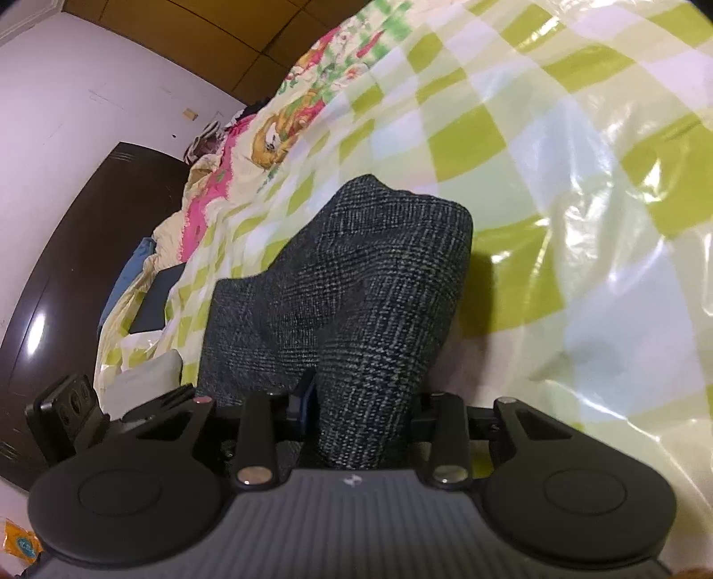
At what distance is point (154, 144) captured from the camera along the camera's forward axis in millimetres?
1457

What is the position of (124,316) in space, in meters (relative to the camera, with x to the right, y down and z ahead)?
(-0.647, 0.042, 0.786)

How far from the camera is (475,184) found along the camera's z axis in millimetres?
181

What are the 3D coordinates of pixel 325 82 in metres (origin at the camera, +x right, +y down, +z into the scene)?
(-0.063, -0.508, 0.646)

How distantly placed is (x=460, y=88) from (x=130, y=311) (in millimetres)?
954

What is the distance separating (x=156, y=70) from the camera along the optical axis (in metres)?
1.582

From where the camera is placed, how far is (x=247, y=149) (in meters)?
0.798

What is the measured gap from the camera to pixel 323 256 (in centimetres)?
15.4

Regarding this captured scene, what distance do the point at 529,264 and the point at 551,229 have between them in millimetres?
21

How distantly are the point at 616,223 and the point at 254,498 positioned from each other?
161 millimetres

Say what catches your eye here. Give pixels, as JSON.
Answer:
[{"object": "pants", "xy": [356, 290]}, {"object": "dark cabinet", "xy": [58, 290]}]

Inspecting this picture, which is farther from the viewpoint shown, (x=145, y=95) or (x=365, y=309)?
(x=145, y=95)

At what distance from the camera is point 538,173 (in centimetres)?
14.8

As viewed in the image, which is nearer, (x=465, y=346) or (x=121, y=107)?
(x=465, y=346)

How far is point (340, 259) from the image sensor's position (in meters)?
0.146

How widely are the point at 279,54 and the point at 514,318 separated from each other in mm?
2335

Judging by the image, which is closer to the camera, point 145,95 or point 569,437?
point 569,437

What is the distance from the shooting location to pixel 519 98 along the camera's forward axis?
0.173 meters
